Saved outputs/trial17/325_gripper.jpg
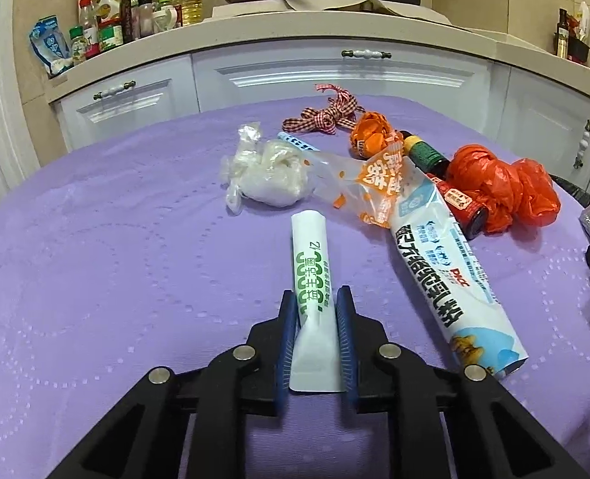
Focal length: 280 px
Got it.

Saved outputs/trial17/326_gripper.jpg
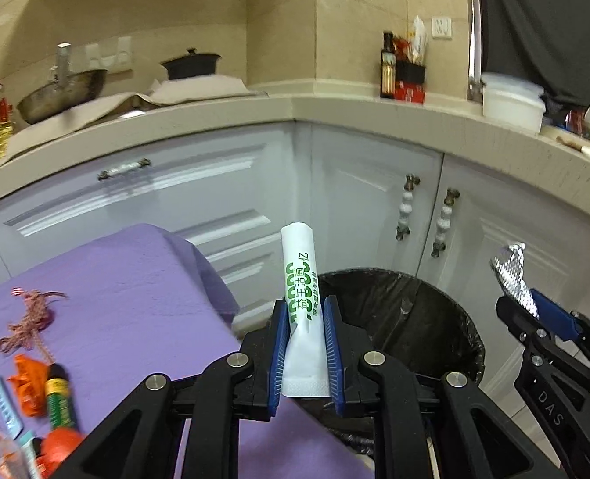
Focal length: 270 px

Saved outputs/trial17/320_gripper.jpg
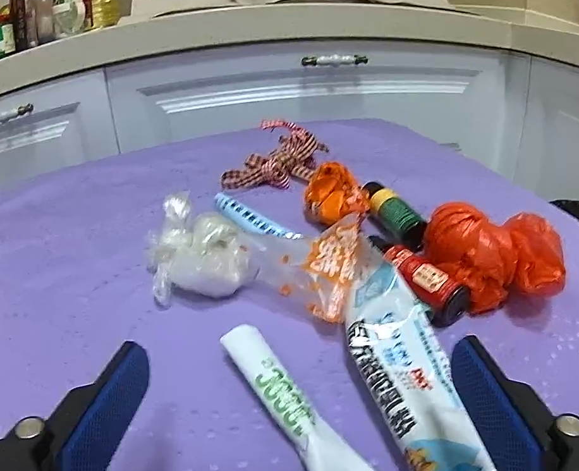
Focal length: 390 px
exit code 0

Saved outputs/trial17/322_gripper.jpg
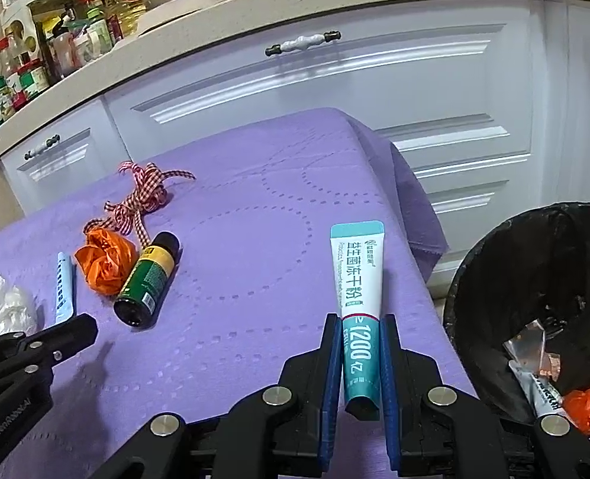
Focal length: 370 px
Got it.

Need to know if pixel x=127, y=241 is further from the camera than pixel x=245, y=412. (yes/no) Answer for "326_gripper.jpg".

yes

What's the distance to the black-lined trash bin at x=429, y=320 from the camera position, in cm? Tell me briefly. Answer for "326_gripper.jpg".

Estimated at 35.7 centimetres.

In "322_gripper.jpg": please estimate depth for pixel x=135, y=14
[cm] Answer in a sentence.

The depth is 77.0 centimetres.

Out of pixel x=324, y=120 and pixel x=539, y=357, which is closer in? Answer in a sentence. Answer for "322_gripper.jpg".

Pixel x=539, y=357 is closest.

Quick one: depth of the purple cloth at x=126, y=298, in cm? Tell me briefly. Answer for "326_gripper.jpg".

Estimated at 24.6 centimetres.

